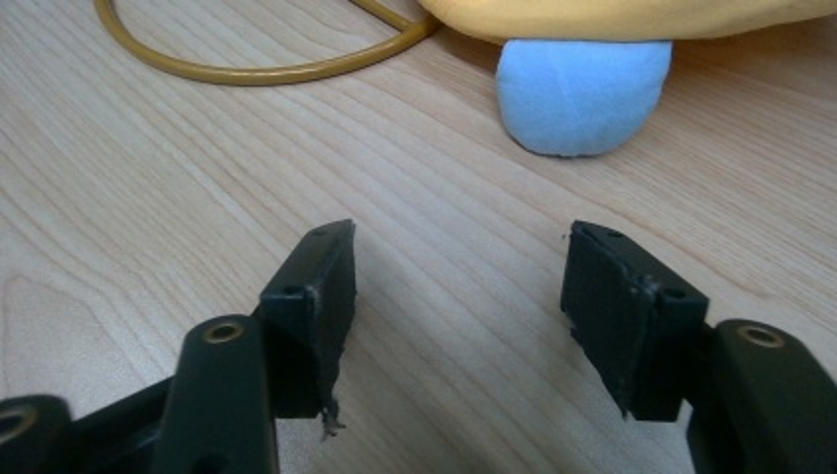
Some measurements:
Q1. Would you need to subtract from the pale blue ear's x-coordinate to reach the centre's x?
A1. yes

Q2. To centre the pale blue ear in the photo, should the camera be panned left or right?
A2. right

